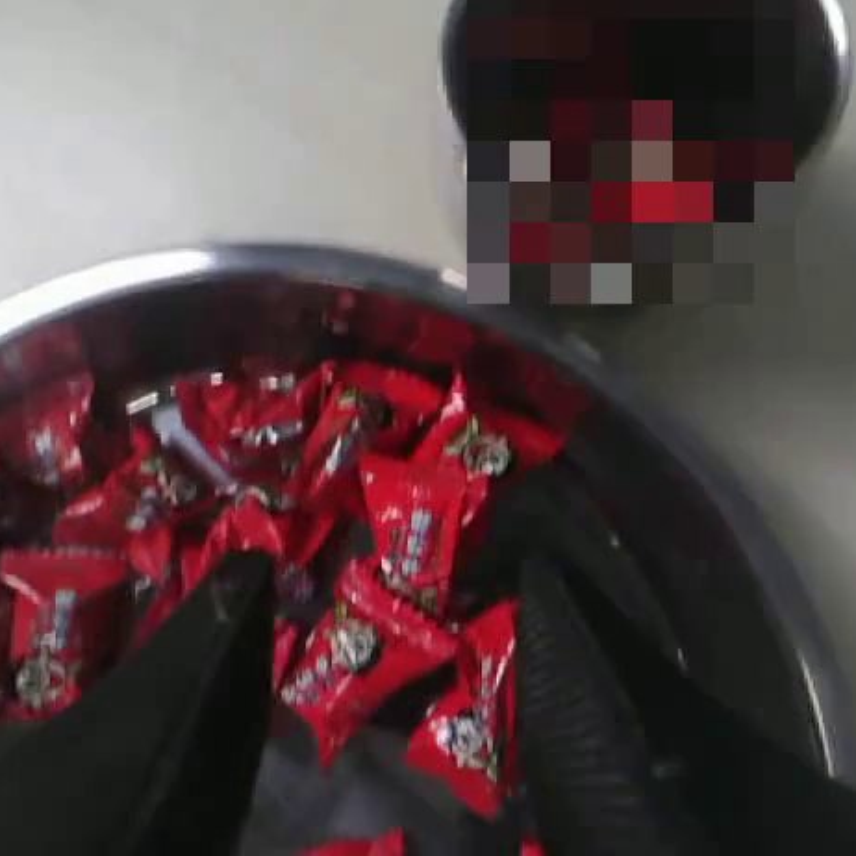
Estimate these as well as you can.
1. Looking at the image, does the red candy at [458, 743] sit to the right of the end effector?
yes
2. If the end effector travels 30 mm straight along where it's pointed, does it stop short of the red candy at [458, 743]?
yes
